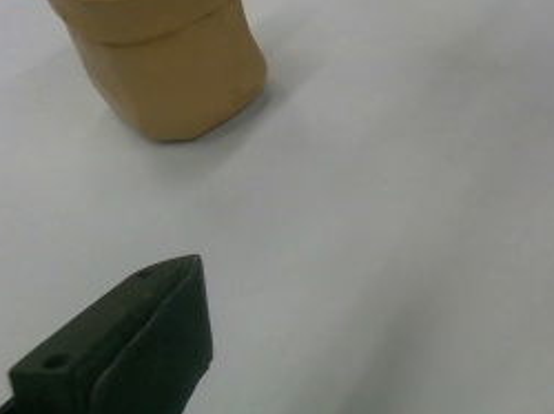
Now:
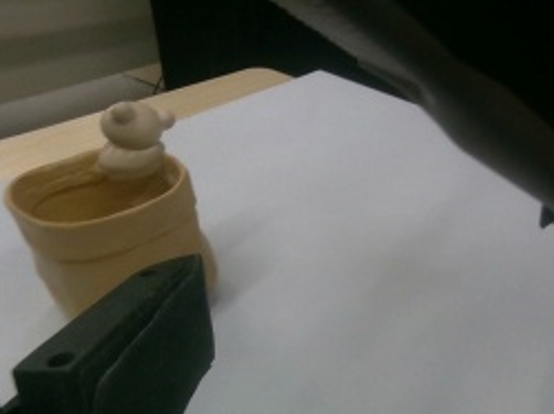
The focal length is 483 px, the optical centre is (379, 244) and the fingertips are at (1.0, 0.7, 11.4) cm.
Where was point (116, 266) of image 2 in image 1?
[166, 52]
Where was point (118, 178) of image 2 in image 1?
out of view
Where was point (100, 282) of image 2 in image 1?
[153, 71]
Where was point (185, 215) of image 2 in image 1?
out of view
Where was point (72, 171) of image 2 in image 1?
out of view
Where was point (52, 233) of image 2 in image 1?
[92, 8]
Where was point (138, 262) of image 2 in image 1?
[187, 47]
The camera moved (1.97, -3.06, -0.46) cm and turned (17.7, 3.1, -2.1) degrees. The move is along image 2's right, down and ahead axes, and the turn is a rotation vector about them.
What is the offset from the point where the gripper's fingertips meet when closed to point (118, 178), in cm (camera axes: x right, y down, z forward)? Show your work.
Same point in image 1: out of view, so can't triangulate
Estimated depth ≈ 24.3 cm
Right of the camera ≈ -13.3 cm
Down from the camera ≈ -3.3 cm
From the fingertips = (right, down, depth) - fingertips = (-13.3, -3.3, 24.3) - (1.0, 0.7, 11.4) = (-14.3, -4.0, 12.9) cm
Between the fingers? no
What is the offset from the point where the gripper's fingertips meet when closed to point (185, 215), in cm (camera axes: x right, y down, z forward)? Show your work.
Same point in image 1: out of view, so can't triangulate
Estimated depth ≈ 23.7 cm
Right of the camera = (x - centre x) · depth / focal length = (185 - 379) · 23.7 / 483 = -9.5 cm
Down from the camera = (y - centre y) · depth / focal length = (215 - 244) · 23.7 / 483 = -1.4 cm
From the fingertips = (right, down, depth) - fingertips = (-9.5, -1.4, 23.7) - (1.0, 0.7, 11.4) = (-10.5, -2.1, 12.3) cm
Between the fingers? no
